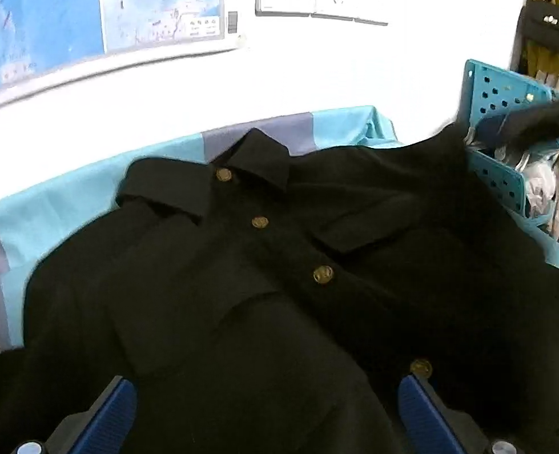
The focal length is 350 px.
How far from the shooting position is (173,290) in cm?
22.1

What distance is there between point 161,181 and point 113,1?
0.194 metres

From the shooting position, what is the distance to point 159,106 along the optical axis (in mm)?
356

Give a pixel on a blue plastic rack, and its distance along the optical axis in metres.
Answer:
(504,101), 0.658 metres

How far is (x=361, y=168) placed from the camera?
37.5 cm

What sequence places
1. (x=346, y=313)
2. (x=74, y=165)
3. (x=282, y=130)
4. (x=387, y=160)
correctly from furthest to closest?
(x=282, y=130) > (x=387, y=160) > (x=74, y=165) > (x=346, y=313)

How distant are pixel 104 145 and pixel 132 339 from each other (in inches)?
9.30

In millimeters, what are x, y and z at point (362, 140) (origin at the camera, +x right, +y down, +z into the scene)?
(133, -143, 552)

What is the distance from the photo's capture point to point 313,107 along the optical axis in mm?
488

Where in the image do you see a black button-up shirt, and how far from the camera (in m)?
(264, 289), 0.232 m

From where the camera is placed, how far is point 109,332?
18.6cm

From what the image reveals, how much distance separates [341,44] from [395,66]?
0.143m

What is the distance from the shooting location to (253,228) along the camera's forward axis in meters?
0.292

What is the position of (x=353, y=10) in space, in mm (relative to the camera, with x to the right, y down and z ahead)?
(109, -318, 435)

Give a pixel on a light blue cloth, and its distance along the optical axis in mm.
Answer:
(47, 209), 305 mm

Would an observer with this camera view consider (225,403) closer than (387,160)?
Yes

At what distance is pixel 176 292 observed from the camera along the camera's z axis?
22.0 cm

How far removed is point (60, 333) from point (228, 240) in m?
0.146

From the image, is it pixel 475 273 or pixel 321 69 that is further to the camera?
pixel 321 69

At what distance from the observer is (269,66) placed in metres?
0.415
